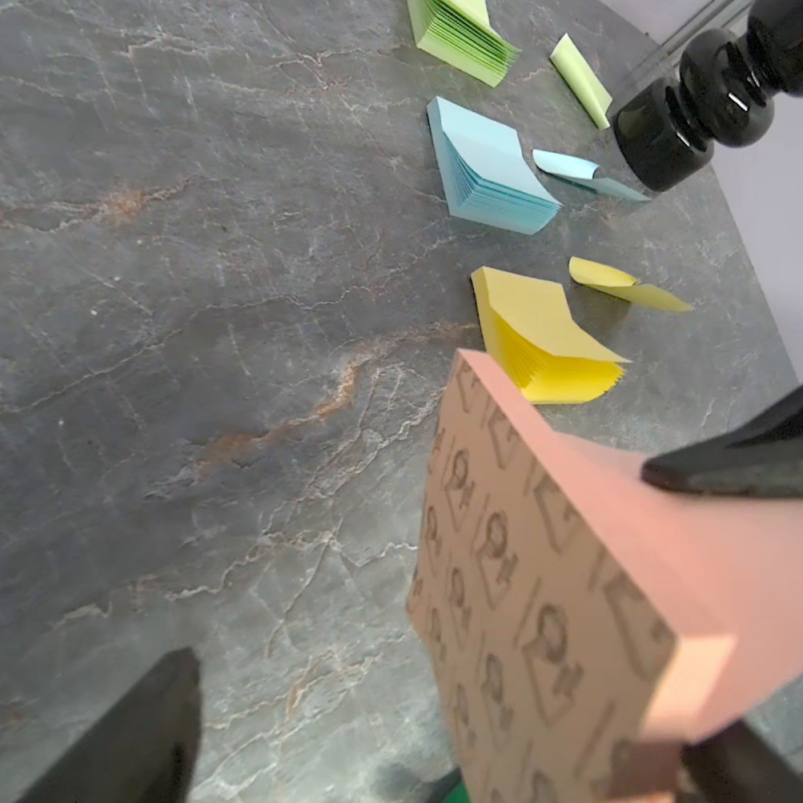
Euclidean distance to the yellow page seen at (630, 290) from fingertips (m)	0.381
